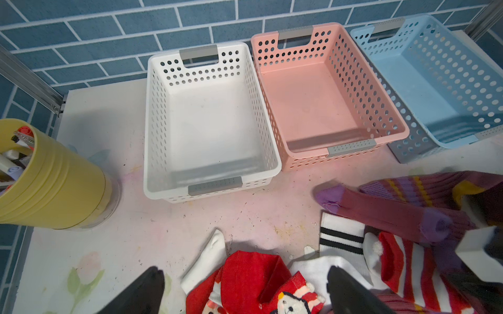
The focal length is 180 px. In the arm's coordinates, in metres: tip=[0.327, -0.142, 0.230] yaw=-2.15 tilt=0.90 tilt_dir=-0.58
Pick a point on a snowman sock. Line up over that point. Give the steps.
Snowman sock: at (251, 274)
Spot straight below the gripper: (244, 259)
Gap right in the picture ≈ 0.010 m
Gap up in the picture ≈ -0.019 m
Picture right, in the arm's axes = (cos(yaw), sin(yaw)) = (cos(-2.15), sin(-2.15)) = (-0.547, -0.837)
Picture up, in the arm's axes = (-sin(yaw), cos(yaw)) = (0.837, -0.547)
Move = gap right × picture right + gap up × picture up = 0.010 × (-0.547, -0.837) + (-0.019) × (0.837, -0.547) = (-0.021, 0.002) m
Target = tip + move = (0.327, -0.142) + (-0.021, 0.002) = (0.306, -0.140) m
Distance to move = √((-0.021)² + 0.002²) = 0.021 m
Lined up before the move (within 0.02 m)? 0.021 ≥ 0.02, so no
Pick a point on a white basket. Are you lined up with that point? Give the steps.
White basket: at (215, 186)
Spot straight below the gripper: (244, 259)
Gap right in the picture ≈ -0.044 m
Gap up in the picture ≈ 0.092 m
Picture right, in the arm's axes = (cos(yaw), sin(yaw)) = (cos(-2.15), sin(-2.15)) = (-0.547, -0.837)
Picture up, in the arm's axes = (-sin(yaw), cos(yaw)) = (0.837, -0.547)
Move = gap right × picture right + gap up × picture up = -0.044 × (-0.547, -0.837) + 0.092 × (0.837, -0.547) = (0.101, -0.013) m
Target = tip + move = (0.327, -0.142) + (0.101, -0.013) = (0.428, -0.155) m
Distance to move = √(0.101² + (-0.013)²) = 0.102 m
Lined up (within 0.02 m)? 0.102 ≥ 0.02, so no
